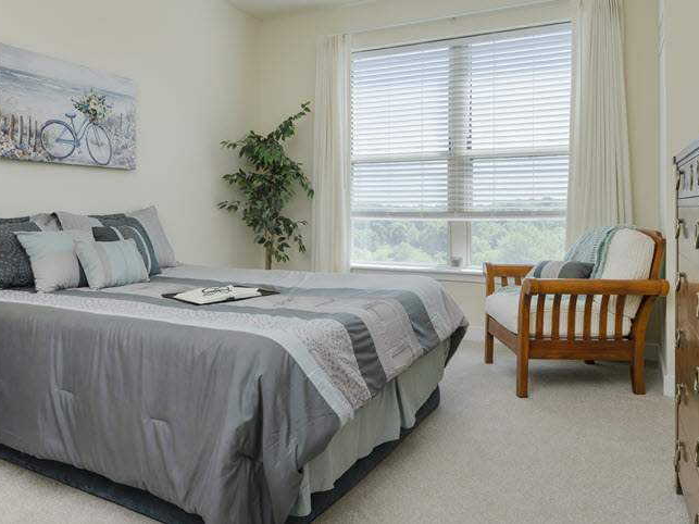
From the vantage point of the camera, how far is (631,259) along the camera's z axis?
297 centimetres

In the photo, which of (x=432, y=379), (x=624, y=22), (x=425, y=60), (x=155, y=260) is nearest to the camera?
(x=432, y=379)

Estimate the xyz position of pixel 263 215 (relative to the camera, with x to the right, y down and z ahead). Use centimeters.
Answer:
(-71, -38, 434)

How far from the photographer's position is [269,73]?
490 cm

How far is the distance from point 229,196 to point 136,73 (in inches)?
50.7

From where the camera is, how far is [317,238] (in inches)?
182

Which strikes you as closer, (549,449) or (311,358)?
(311,358)

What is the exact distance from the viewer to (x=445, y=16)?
4149 millimetres

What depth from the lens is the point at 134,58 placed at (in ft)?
11.8

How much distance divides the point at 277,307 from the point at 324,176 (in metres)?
2.66

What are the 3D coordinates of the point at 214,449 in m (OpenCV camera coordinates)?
(-0.36, 0.50, 1.40)

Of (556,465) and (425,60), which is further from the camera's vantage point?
(425,60)

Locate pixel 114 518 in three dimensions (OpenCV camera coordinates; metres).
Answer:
(-0.76, 0.83, 1.70)

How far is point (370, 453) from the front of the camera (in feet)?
6.62

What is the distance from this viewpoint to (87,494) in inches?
72.6

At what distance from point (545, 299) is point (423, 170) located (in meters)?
1.73

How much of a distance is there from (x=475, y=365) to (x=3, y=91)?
3202 millimetres

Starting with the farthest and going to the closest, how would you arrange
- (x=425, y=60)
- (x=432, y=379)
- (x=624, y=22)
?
(x=425, y=60)
(x=624, y=22)
(x=432, y=379)

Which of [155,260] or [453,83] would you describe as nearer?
[155,260]

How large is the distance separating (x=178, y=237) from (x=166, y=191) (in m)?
0.36

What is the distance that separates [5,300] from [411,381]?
67.3 inches

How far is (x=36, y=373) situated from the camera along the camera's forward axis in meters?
1.83

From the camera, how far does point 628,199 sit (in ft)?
12.0
